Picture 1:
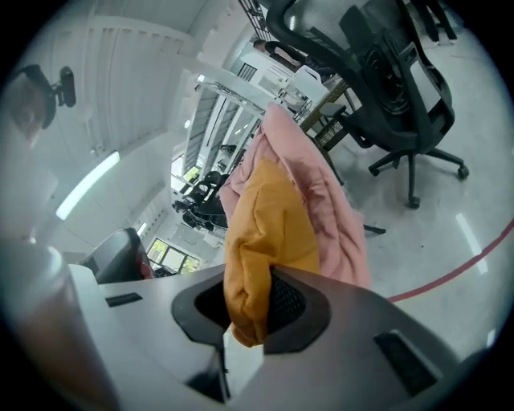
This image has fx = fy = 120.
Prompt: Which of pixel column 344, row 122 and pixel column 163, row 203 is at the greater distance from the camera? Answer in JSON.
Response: {"value": "pixel column 163, row 203"}

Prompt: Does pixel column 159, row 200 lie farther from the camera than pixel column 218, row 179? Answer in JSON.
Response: {"value": true}

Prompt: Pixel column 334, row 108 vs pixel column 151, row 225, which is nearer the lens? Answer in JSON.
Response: {"value": "pixel column 334, row 108"}

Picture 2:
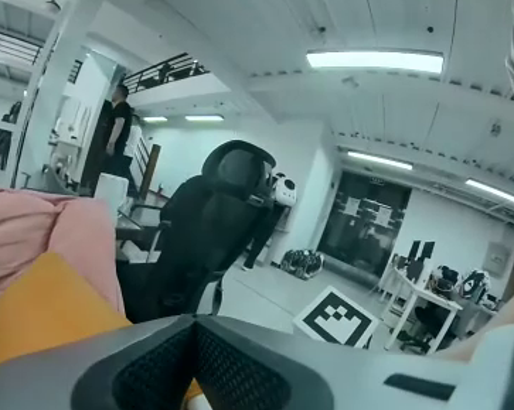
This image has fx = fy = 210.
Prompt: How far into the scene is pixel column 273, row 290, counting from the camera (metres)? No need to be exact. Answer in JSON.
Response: {"value_m": 2.9}

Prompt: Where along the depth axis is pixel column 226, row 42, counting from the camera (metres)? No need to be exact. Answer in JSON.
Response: {"value_m": 2.4}

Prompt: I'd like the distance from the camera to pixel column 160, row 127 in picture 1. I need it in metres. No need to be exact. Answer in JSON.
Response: {"value_m": 2.0}

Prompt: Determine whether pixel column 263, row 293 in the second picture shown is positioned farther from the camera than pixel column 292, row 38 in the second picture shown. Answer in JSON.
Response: {"value": true}

